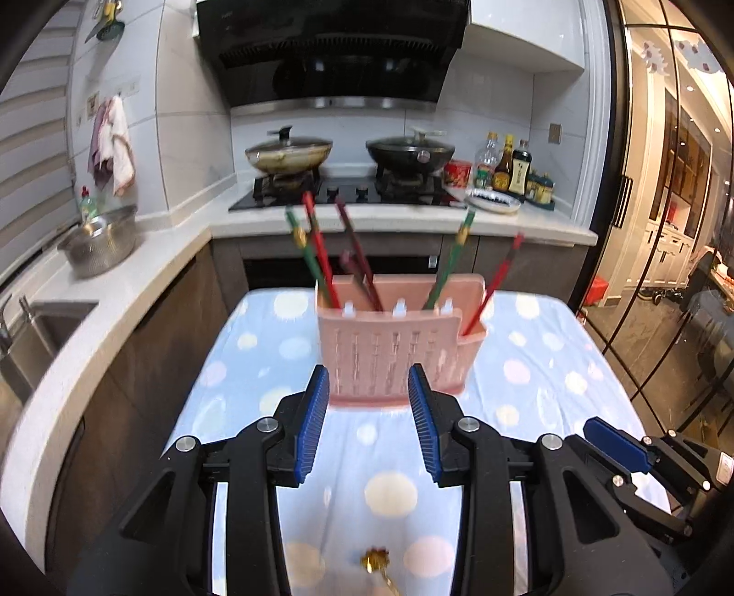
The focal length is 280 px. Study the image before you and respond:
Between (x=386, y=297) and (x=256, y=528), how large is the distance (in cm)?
27.8

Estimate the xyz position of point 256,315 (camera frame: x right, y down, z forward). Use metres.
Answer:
(-0.190, 0.031, 0.457)

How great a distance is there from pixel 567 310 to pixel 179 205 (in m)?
1.097

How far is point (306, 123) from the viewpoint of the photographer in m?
1.047

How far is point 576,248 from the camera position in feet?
2.685

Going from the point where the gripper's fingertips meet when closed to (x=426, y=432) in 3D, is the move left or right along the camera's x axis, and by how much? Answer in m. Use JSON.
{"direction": "right", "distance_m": 0.020}

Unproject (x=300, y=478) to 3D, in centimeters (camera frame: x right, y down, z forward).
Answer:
(-1.9, 5.0, 6.5)

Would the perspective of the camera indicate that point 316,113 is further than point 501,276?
Yes

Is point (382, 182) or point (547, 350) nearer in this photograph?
point (547, 350)

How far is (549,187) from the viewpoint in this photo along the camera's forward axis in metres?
0.938

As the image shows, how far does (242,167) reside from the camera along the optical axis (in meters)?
1.134

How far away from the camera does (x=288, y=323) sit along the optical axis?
447 mm

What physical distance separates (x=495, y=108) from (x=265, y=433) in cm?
148.5

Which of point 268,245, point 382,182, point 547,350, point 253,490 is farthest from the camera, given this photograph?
point 382,182

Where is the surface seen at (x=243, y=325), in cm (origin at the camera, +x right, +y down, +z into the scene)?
(-20.5, 4.7, 43.7)

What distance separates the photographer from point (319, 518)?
0.687 ft

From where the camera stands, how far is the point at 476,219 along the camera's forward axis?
760mm

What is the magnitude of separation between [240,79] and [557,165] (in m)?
1.377

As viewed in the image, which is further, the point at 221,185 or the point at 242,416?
the point at 221,185

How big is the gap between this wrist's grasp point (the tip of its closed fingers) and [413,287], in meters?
0.190

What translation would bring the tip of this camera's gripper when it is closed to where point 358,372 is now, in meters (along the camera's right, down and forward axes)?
(-0.009, 0.046, 0.163)

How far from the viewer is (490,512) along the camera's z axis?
1.75 inches

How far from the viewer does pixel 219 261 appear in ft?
2.530

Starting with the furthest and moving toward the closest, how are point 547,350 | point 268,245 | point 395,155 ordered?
point 395,155
point 268,245
point 547,350

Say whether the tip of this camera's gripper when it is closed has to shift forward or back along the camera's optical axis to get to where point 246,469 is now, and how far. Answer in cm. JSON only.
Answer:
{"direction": "back", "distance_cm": 7.2}

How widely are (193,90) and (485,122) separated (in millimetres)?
1244

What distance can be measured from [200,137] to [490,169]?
119.0 cm
